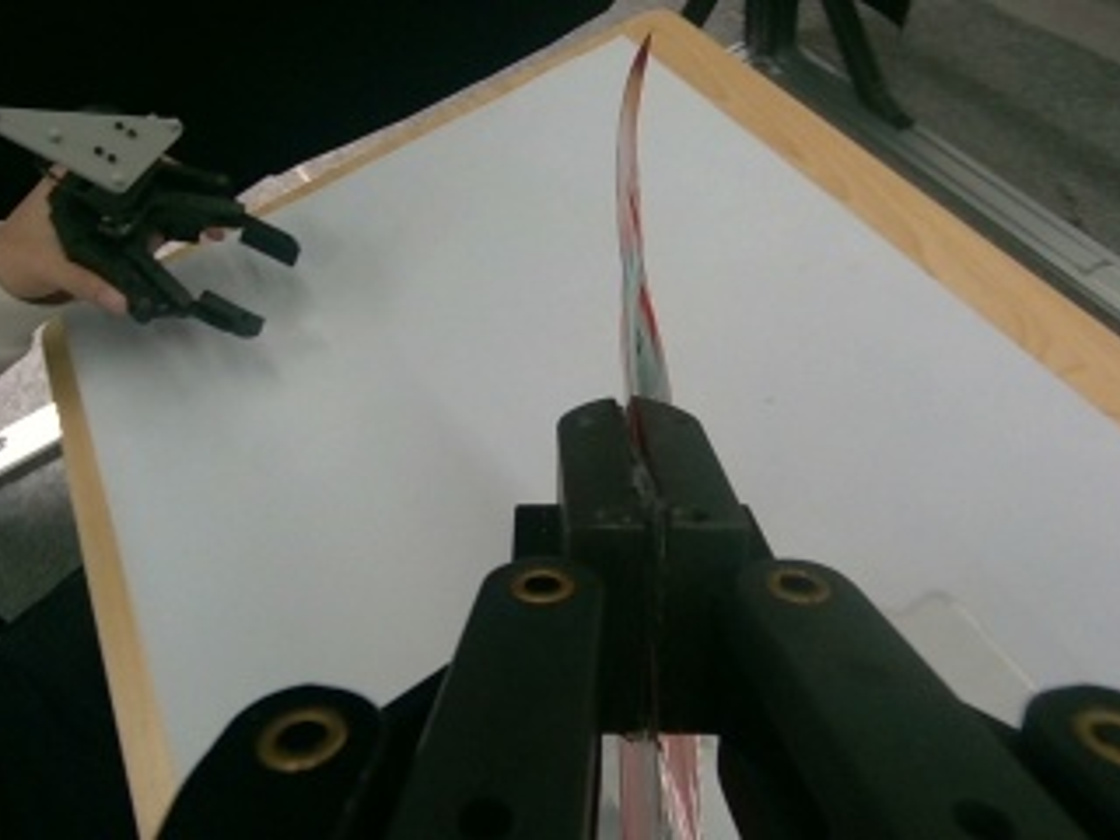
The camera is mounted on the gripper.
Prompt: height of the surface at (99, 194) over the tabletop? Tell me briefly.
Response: Relative to the tabletop, the height of the surface at (99, 194) is 12.0 centimetres.

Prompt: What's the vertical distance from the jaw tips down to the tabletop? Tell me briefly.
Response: The fingertips are 28.4 centimetres off the tabletop.

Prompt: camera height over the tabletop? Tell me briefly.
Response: The lens's height over the tabletop is 38.5 centimetres.

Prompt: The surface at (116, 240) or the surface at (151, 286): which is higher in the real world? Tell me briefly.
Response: The one that's higher is the surface at (116, 240).

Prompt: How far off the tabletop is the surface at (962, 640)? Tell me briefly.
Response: Measured up from the tabletop, the surface at (962, 640) is at 8.8 centimetres.

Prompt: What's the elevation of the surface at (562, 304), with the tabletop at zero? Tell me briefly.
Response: The surface at (562, 304) is 0.0 centimetres above the tabletop.

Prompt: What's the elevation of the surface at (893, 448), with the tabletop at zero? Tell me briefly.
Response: Relative to the tabletop, the height of the surface at (893, 448) is 0.0 centimetres.

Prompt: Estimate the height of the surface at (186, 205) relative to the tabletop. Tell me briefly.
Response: Relative to the tabletop, the height of the surface at (186, 205) is 8.6 centimetres.

